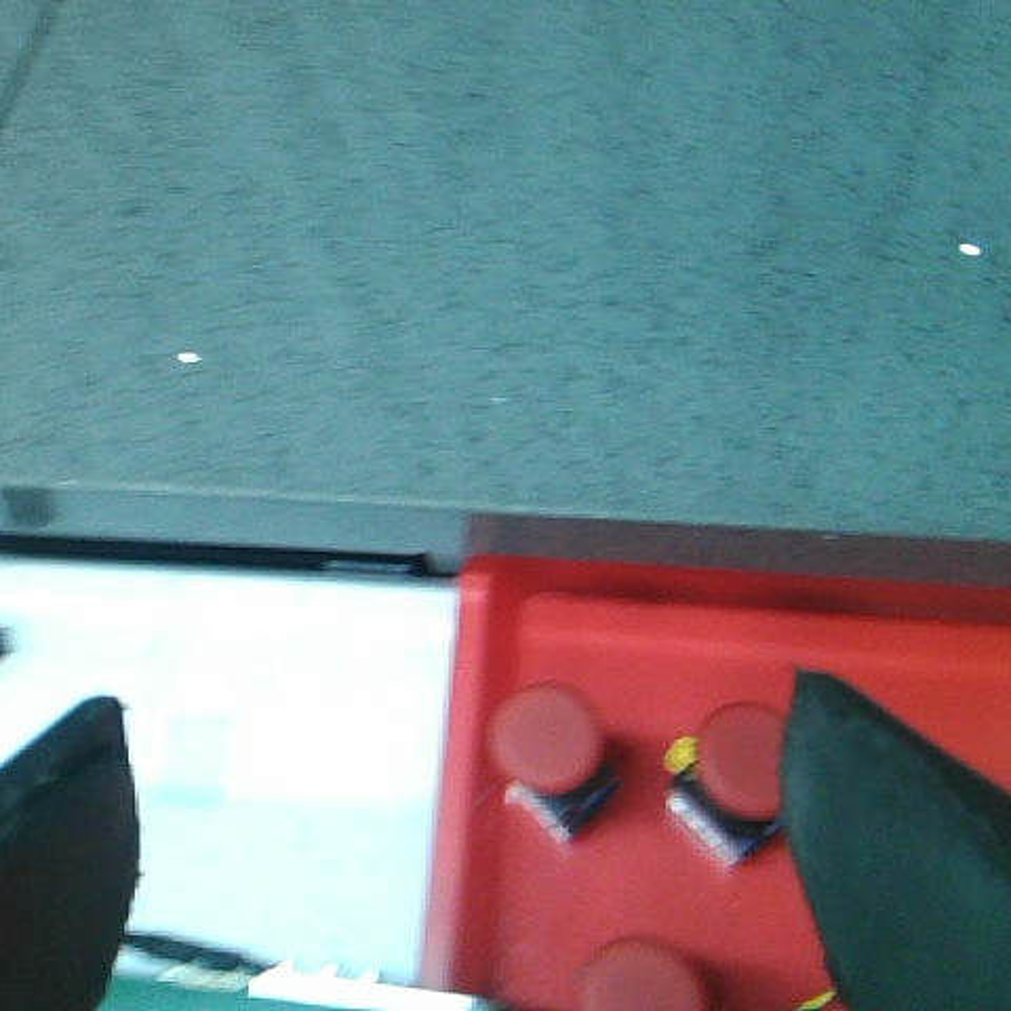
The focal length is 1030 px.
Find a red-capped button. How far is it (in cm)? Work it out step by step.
Position in the image: (635, 974)
Edges: (584, 974), (700, 974)
Apparent span = 700 - 584 = 116 px
Actual span ≈ 3.4 cm
Distance = focal length × actual span / apparent span = 1030 × 3.4 / 116 = 30.2 cm
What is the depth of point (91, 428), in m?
0.415
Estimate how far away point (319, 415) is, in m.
0.405
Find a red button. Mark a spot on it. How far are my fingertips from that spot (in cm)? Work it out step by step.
Where the fingertips would meet: at (474, 765), depth ≈ 11.7 cm
Red button: at (546, 736), depth ≈ 34.9 cm
Forward = object depth - fingertip depth = 34.9 - 11.7 = 23.2 cm
Right of the fingertips ≈ 3.0 cm
Down from the fingertips ≈ 5.4 cm
Total distance = √(forward² + right² + down²) = √(23.2² + 3.0² + 5.4²) = 24.0 cm
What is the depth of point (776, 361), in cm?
39.1
